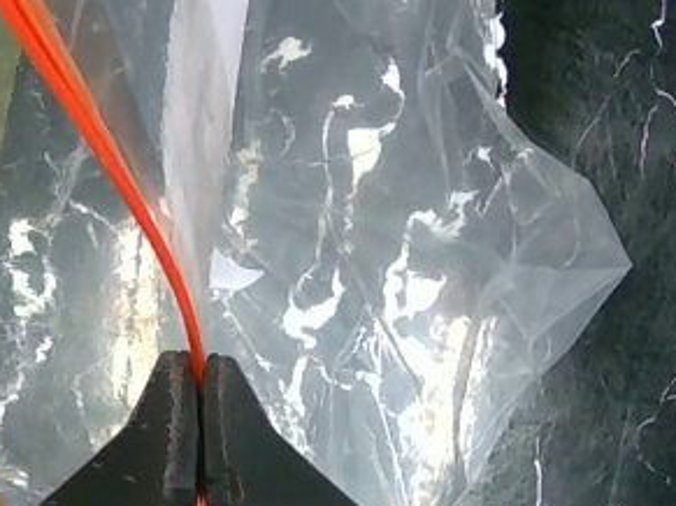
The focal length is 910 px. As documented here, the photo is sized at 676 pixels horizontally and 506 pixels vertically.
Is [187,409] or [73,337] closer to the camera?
[187,409]

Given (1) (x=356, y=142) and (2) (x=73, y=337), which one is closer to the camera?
(1) (x=356, y=142)

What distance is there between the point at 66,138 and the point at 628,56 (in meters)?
0.225

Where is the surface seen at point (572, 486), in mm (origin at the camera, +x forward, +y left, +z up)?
(382, -93, -94)

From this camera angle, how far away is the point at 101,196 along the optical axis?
1.261 feet

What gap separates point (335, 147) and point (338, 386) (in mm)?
101

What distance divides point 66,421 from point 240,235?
0.412 ft

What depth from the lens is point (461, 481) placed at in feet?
1.277

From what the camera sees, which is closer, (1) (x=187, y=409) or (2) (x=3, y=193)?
(1) (x=187, y=409)

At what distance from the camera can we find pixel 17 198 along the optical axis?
1.283ft

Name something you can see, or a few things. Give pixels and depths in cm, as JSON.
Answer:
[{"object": "bag", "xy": [412, 172], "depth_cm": 36.4}]

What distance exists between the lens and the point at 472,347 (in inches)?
14.78

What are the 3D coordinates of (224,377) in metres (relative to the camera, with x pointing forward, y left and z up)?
(0.125, 0.016, -0.017)

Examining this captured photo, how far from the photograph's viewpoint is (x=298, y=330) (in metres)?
0.385

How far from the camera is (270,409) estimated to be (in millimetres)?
395

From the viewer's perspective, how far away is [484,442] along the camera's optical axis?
38.4 cm

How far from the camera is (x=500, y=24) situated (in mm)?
347

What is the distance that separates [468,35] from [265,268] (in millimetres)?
122
